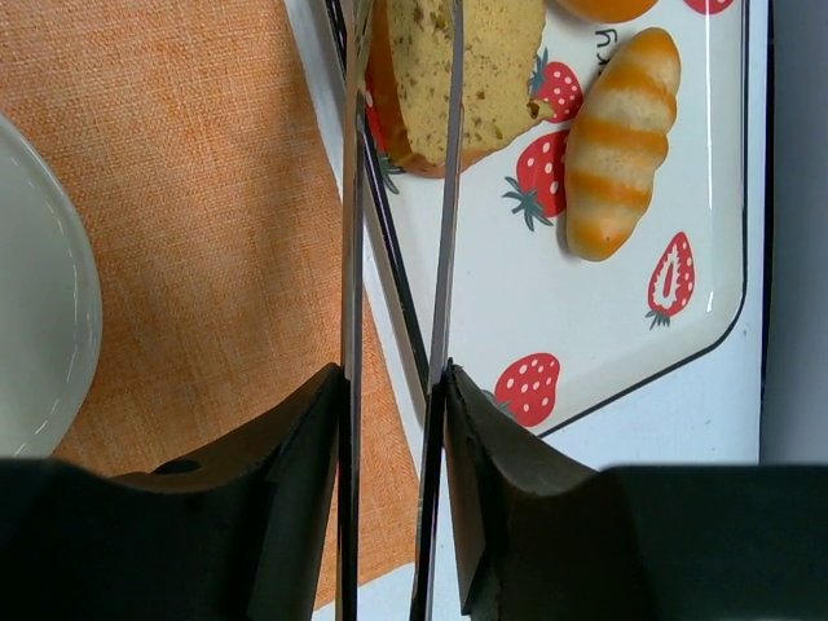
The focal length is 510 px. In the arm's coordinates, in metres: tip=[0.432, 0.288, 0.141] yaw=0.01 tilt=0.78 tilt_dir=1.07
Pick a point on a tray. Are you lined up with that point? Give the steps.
Tray: pixel (559, 333)
Going straight down, the gripper lands at: (304, 306)
Error right in the image ~ 0.167 m
Error up in the image ~ -0.033 m
Image right, in the arm's axes = (cos(yaw), sin(yaw)) = (cos(0.01), sin(0.01)) = (1.000, 0.010)
Image up, in the arm's axes = (-sin(yaw), cos(yaw)) = (-0.010, 1.000)
Move = error right * image right + error up * image up = 0.167 * (1.000, 0.010) + (-0.033) * (-0.010, 1.000) = (0.167, -0.031) m
Target = tip + move = (0.432, 0.288) + (0.167, -0.031) = (0.599, 0.257) m
Length of the move = sqrt(0.167**2 + (-0.031)**2) = 0.170 m
Lined up (within 0.02 m)? 0.170 >= 0.02, so no
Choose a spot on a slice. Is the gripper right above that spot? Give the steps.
Slice: pixel (409, 65)
Going straight down, the gripper lands at: (304, 306)
Error right in the image ~ 0.045 m
Error up in the image ~ 0.109 m
Image right, in the arm's axes = (cos(yaw), sin(yaw)) = (cos(0.01), sin(0.01)) = (1.000, 0.010)
Image up, in the arm's axes = (-sin(yaw), cos(yaw)) = (-0.010, 1.000)
Move = error right * image right + error up * image up = 0.045 * (1.000, 0.010) + 0.109 * (-0.010, 1.000) = (0.044, 0.109) m
Target = tip + move = (0.432, 0.288) + (0.044, 0.109) = (0.476, 0.397) m
Length of the move = sqrt(0.044**2 + 0.109**2) = 0.118 m
Lined up (within 0.02 m)? 0.118 >= 0.02, so no
